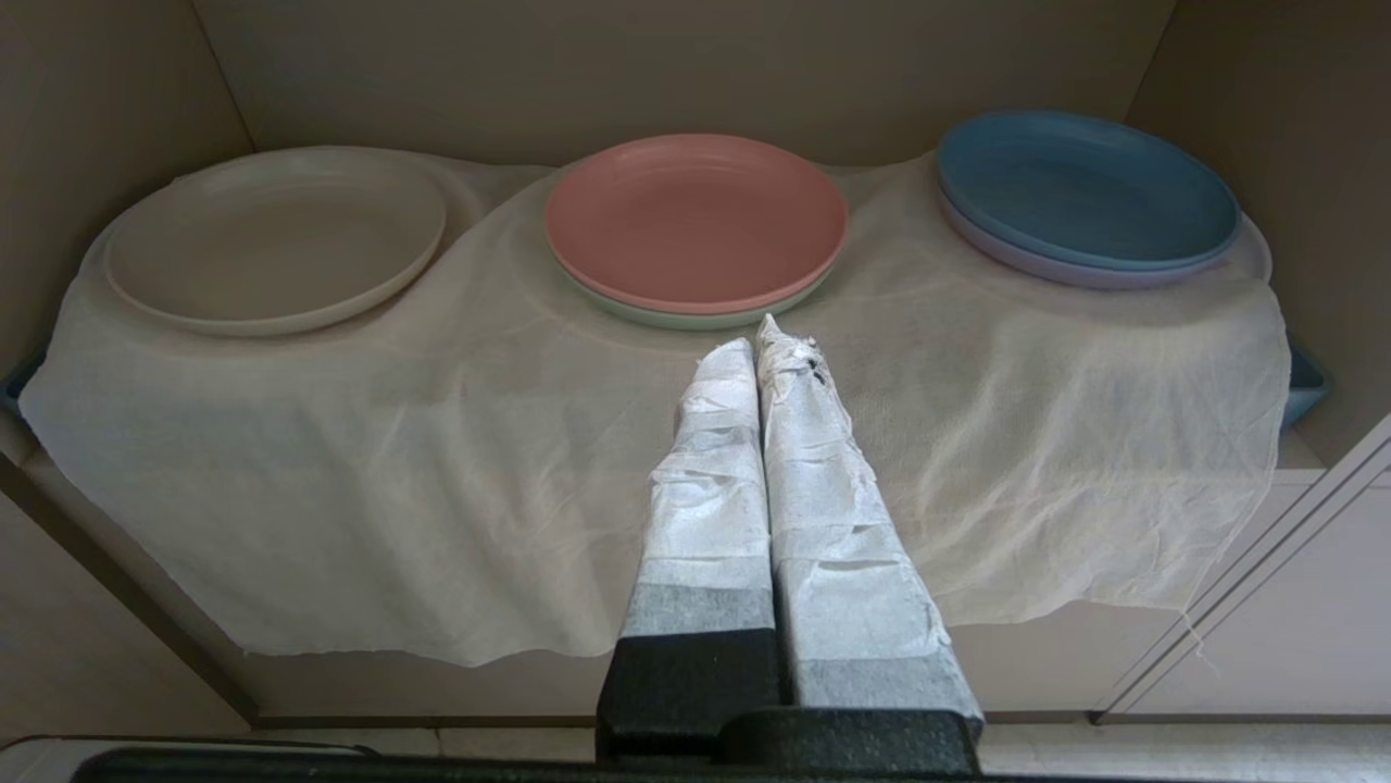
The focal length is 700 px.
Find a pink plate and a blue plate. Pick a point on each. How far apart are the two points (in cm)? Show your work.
Pink plate: at (697, 218), depth ≈ 48.7 cm
Blue plate: at (1087, 185), depth ≈ 52.1 cm
Gap across the image ≈ 29.5 cm
Depth gap = 52.1 - 48.7 = 3.4 cm
Distance = sqrt(gap across the image^2 + depth gap^2) = sqrt(29.5^2 + 3.4^2) = 29.7 cm
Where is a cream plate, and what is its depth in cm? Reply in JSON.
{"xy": [277, 236], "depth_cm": 47.3}
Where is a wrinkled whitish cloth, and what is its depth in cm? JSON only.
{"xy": [456, 458], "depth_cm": 40.8}
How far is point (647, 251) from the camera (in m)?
0.457
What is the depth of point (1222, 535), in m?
0.468
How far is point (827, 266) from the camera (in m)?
0.411
